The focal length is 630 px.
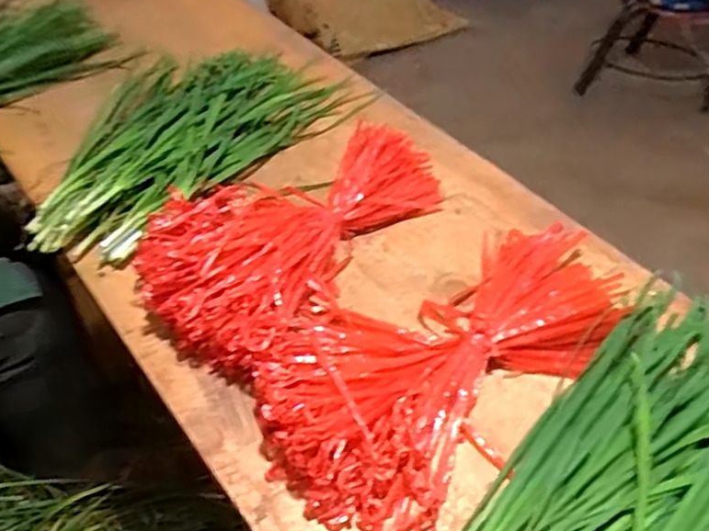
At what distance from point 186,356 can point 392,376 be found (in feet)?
0.591

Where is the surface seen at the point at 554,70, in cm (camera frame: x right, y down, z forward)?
(59.5, -58.2, 196.6)

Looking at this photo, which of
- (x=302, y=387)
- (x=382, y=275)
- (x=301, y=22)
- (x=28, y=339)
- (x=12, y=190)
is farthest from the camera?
(x=301, y=22)

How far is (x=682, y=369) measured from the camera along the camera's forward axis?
1.749ft

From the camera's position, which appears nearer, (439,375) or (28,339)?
(439,375)

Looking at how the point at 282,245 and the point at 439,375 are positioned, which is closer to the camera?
the point at 439,375

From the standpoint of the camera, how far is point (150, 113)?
0.757 metres

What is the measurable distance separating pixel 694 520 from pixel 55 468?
0.923 meters

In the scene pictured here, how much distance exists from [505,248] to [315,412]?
0.948ft

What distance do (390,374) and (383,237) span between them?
19.6cm

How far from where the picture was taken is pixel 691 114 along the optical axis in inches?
75.28

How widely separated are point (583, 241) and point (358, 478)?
34.6 centimetres

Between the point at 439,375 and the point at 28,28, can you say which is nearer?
the point at 439,375

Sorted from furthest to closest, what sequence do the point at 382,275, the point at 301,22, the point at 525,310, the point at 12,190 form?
the point at 301,22 → the point at 12,190 → the point at 382,275 → the point at 525,310

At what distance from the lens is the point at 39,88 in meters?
0.776

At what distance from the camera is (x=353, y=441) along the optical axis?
0.463m

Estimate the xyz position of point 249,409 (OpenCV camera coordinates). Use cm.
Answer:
(-8.7, 11.9, 51.0)

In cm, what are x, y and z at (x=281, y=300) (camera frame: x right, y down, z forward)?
(-6.4, 3.1, 54.6)

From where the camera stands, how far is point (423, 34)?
6.705 feet

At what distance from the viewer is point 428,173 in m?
0.689

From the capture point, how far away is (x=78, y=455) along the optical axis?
3.204 ft

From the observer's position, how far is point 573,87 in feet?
6.306

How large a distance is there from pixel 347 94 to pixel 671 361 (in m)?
0.506
